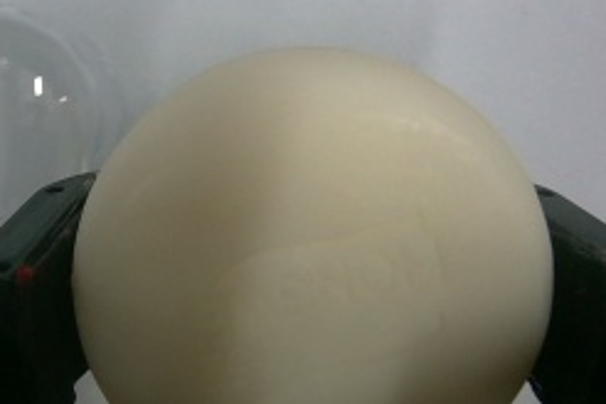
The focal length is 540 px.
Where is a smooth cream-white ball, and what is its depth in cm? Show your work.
Position in the image: (316, 277)
Edges: (75, 268), (550, 268)
Apparent size = 550 - 75 = 475 px
Actual size: about 6.5 cm
Depth = focal length * actual size / apparent size = 540 * 6.5 / 475 = 7.4 cm
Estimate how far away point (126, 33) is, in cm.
12.9
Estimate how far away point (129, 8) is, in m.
0.127
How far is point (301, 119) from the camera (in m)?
0.066
